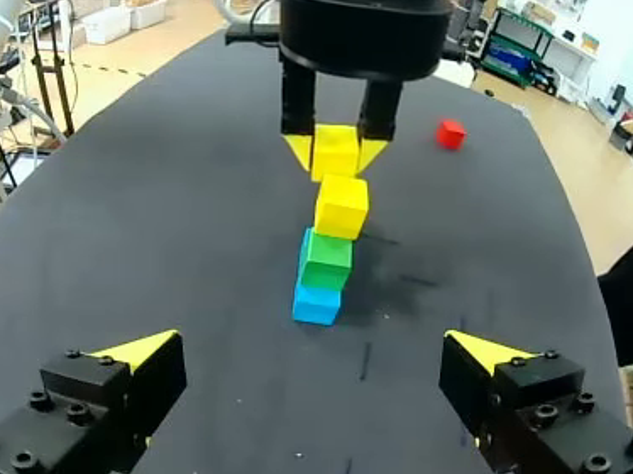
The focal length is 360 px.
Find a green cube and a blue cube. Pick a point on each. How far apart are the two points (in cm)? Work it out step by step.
Green cube: pixel (324, 256), depth ≈ 23.3 cm
Blue cube: pixel (317, 307), depth ≈ 24.5 cm
Offset in the image plane ≈ 3.8 cm
Depth offset = 24.5 - 23.3 = 1.2 cm
Straight-line distance = √(offset in the image plane² + depth offset²) = √(3.8² + 1.2²) = 4.0 cm
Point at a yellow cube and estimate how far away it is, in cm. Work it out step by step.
Position in the image: (342, 197)
Edges: (337, 235), (347, 179)
Span in pixels = √((347 - 337)² + (235 - 179)²) = 57 px
Actual span ≈ 3.9 cm
Distance = focal length · actual span / span in pixels = 360 · 3.9 / 57 = 24.6 cm
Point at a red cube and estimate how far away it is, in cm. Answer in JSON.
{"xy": [452, 134], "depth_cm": 46.5}
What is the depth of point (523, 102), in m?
2.739
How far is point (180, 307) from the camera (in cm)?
24.6
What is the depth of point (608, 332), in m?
0.291
